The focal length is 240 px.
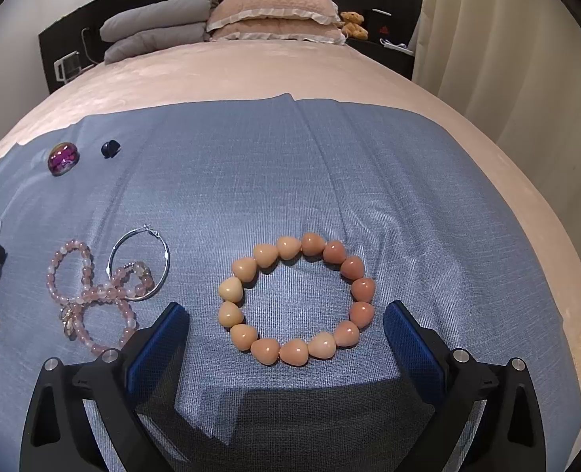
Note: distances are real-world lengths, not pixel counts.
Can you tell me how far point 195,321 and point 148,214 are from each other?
8.0cm

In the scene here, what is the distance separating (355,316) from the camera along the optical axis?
98mm

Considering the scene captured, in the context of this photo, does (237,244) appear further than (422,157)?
No

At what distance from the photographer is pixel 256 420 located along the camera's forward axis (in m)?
0.073

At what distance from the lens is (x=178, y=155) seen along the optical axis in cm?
17.4

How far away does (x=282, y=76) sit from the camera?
342 mm

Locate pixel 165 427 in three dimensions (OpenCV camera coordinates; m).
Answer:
(-0.049, 0.077, 0.065)

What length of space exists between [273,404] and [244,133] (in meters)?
0.198

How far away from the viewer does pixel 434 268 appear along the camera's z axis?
0.119 meters

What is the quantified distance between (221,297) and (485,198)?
23.6 cm

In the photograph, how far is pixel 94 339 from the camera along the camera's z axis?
0.267ft

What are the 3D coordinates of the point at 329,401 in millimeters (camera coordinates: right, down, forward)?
(16, 66, 79)

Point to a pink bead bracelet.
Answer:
(84, 290)

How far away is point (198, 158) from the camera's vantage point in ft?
0.560

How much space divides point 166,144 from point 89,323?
16.1 centimetres

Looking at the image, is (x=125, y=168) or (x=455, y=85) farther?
(x=455, y=85)

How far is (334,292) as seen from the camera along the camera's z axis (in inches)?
4.32

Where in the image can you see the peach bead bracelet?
[296, 298]

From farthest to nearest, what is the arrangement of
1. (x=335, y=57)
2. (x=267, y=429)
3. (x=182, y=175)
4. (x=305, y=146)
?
1. (x=335, y=57)
2. (x=305, y=146)
3. (x=182, y=175)
4. (x=267, y=429)
